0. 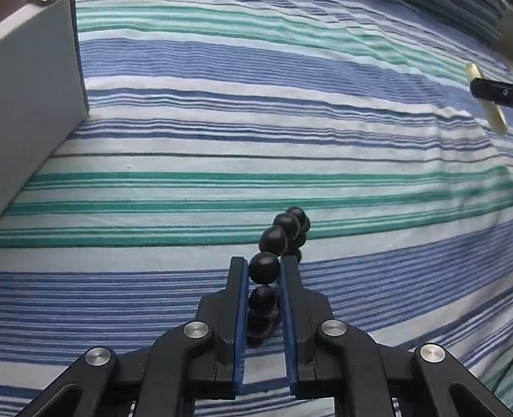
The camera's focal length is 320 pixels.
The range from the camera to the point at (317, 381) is 6.5 cm.
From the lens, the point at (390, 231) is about 21.5 cm away.
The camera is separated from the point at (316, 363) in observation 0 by 7.1 cm.
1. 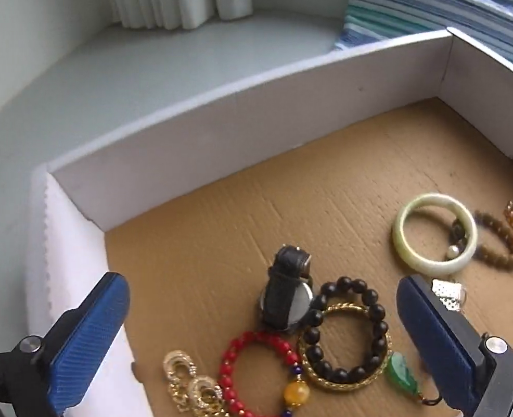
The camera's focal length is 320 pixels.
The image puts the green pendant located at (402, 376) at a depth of 16.4 cm.
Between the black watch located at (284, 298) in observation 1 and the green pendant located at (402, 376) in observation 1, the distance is 9.2 cm.
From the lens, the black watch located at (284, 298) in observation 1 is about 17.8 cm away.
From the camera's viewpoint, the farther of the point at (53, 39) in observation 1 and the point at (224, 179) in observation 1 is the point at (53, 39) in observation 1.
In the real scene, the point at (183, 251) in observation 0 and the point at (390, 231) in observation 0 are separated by 14.2 cm, point to point.
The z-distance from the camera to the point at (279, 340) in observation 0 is 16.4 cm.
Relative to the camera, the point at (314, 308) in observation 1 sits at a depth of 19.6 cm.
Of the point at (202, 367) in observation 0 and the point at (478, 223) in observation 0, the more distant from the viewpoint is the point at (478, 223) in observation 0.
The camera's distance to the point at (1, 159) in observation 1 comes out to 36.8 cm.
